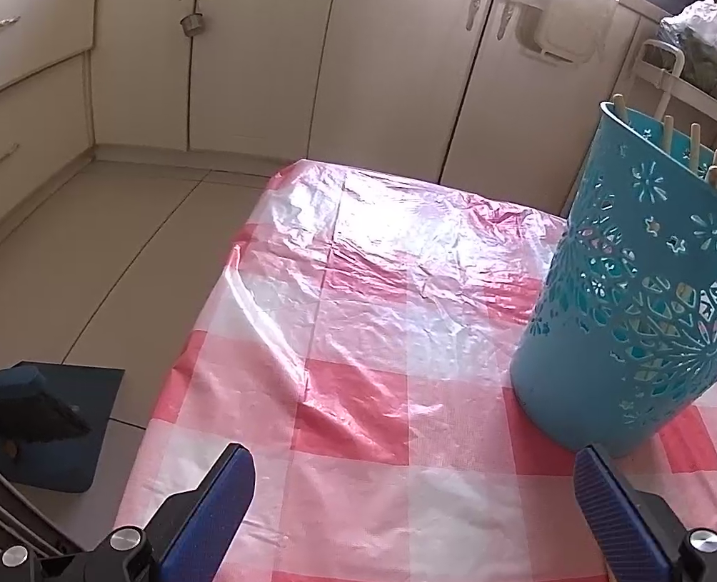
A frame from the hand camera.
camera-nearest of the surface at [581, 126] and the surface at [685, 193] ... surface at [685, 193]
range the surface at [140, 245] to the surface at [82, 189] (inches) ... 16.0
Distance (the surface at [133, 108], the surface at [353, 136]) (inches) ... 26.8
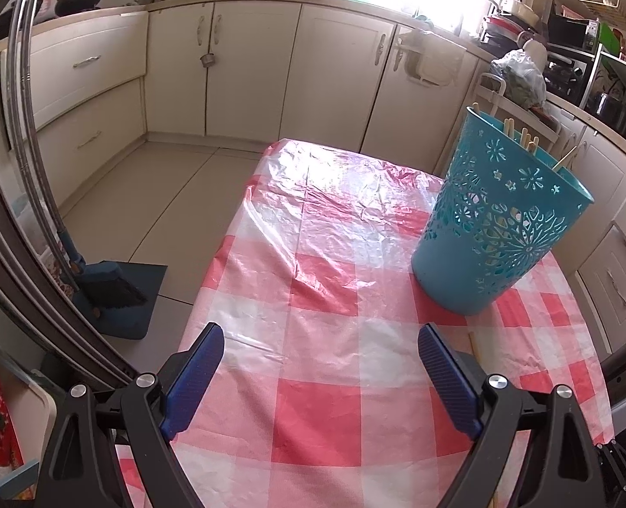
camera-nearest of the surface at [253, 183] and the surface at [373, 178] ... surface at [253, 183]
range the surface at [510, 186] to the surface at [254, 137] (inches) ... 47.1
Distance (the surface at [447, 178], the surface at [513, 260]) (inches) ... 3.4
